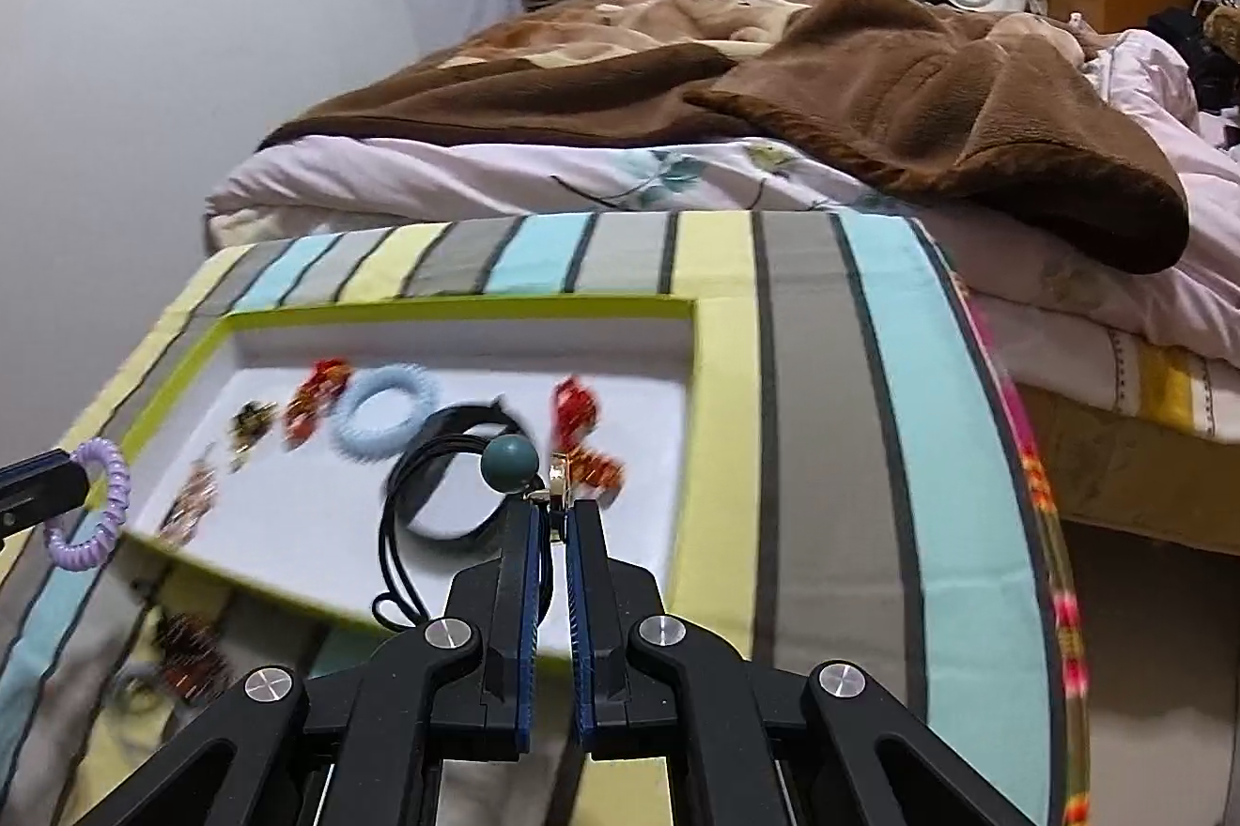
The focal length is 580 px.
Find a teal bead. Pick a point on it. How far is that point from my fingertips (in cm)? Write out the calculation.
Where the fingertips would meet: at (551, 534), depth ~ 12.9 cm
Teal bead: at (511, 463), depth ~ 12.7 cm
Ahead = object depth - fingertip depth = 12.7 - 12.9 = -0.2 cm
Right of the fingertips ~ -0.9 cm
Down from the fingertips ~ -1.7 cm
Distance = sqrt(ahead**2 + right**2 + down**2) = sqrt((-0.2)**2 + (-0.9)**2 + (-1.7)**2) = 1.9 cm
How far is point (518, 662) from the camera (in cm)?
7.3
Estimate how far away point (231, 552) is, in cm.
22.3
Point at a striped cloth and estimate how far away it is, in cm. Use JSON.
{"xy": [866, 500], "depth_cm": 18.3}
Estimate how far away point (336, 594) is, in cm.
20.0
